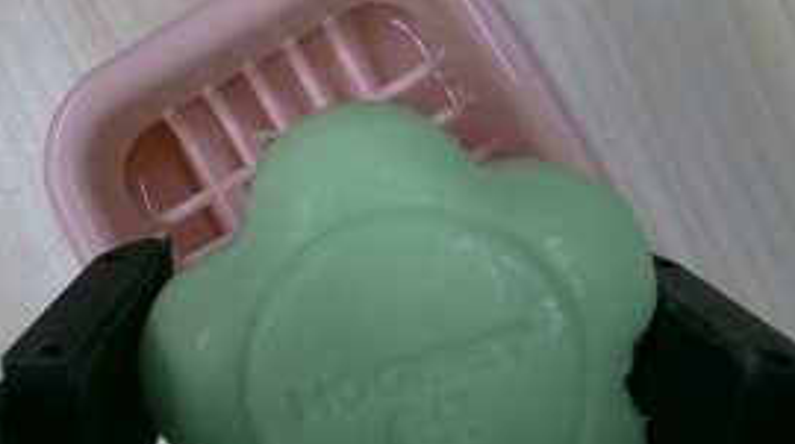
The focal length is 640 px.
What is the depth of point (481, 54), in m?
0.109
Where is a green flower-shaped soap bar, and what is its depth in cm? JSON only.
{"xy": [387, 351], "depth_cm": 6.9}
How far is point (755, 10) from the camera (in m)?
0.136
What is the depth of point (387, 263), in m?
0.069
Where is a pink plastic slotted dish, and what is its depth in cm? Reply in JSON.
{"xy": [369, 19], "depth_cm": 12.1}
